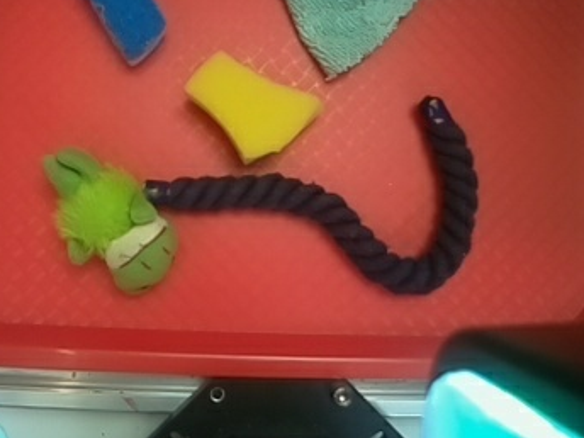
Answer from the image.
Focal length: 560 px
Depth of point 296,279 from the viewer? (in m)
0.269
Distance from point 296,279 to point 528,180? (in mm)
125
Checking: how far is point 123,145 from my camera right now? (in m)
0.260
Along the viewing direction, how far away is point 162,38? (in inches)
10.1
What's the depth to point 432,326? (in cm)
27.7
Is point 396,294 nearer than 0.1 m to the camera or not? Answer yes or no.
no
